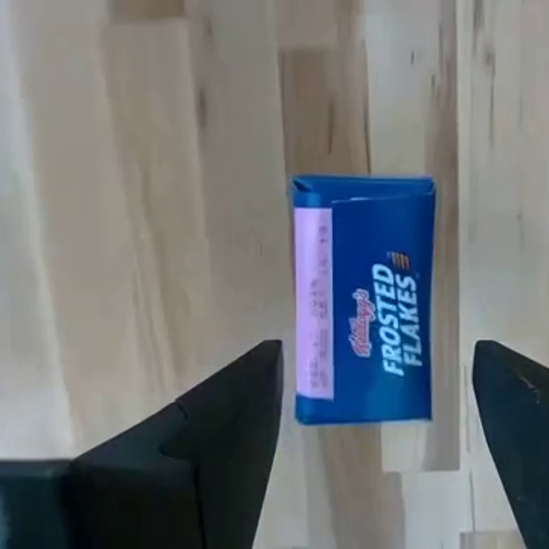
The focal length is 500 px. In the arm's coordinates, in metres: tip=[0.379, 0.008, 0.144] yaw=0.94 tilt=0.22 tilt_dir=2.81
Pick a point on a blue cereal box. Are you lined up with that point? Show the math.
Blue cereal box: pixel (362, 215)
Going straight down, the gripper lands at: (384, 333)
Offset right in the image ≈ -0.006 m
Offset up in the image ≈ 0.032 m
Image right, in the arm's axes = (cos(yaw), sin(yaw)) = (cos(0.94), sin(0.94)) = (0.590, 0.808)
Image up, in the arm's axes = (-sin(yaw), cos(yaw)) = (-0.808, 0.590)
Move = offset right × image right + offset up × image up = -0.006 × (0.590, 0.808) + 0.032 × (-0.808, 0.590) = (-0.029, 0.014) m
New position = tip + move = (0.379, 0.008) + (-0.029, 0.014) = (0.350, 0.022) m
Length of the move = √((-0.029)² + 0.014²) = 0.032 m
Lined up (within 0.02 m)? 0.032 ≥ 0.02, so no
